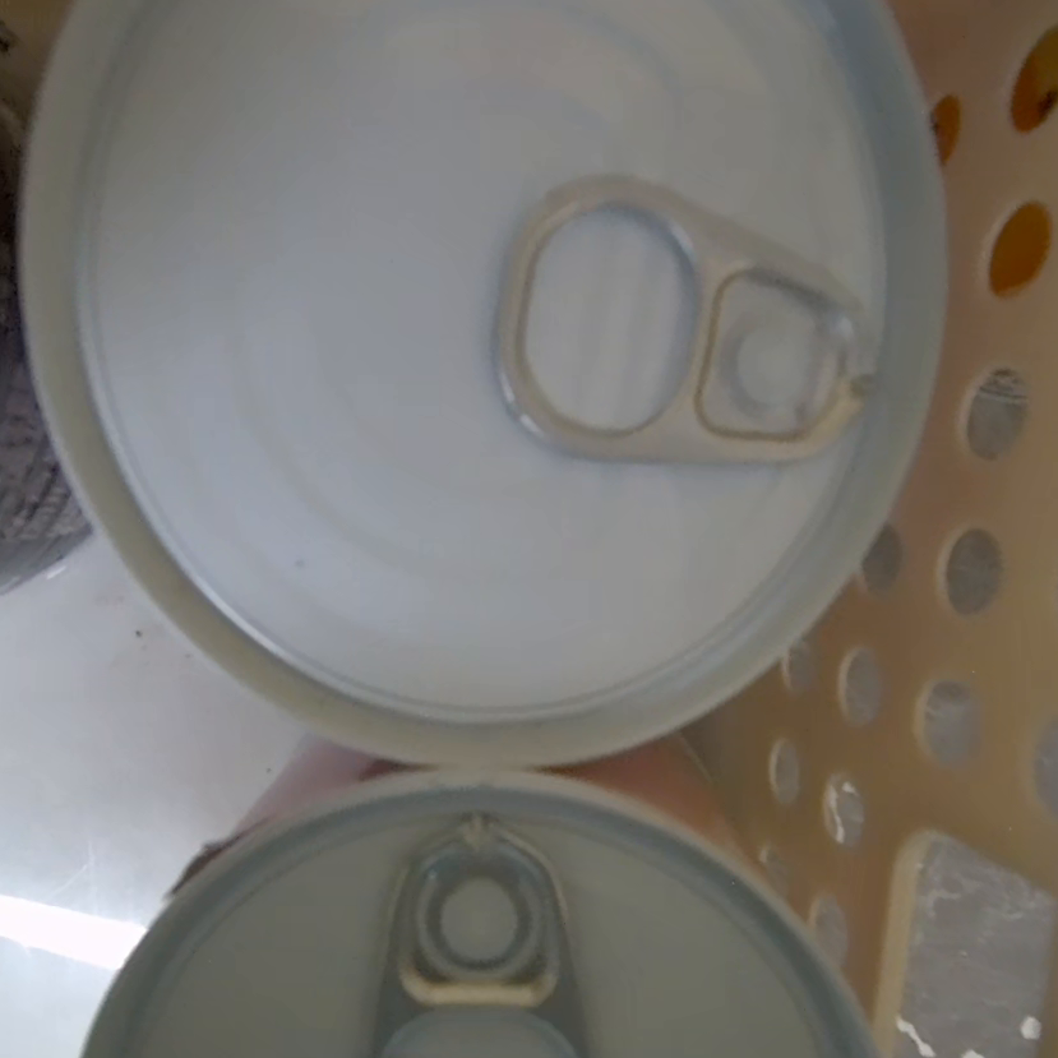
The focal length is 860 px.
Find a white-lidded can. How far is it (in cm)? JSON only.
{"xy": [485, 272], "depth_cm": 7.3}
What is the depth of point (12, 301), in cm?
7.7
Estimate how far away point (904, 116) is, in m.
0.073
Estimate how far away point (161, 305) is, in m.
0.070
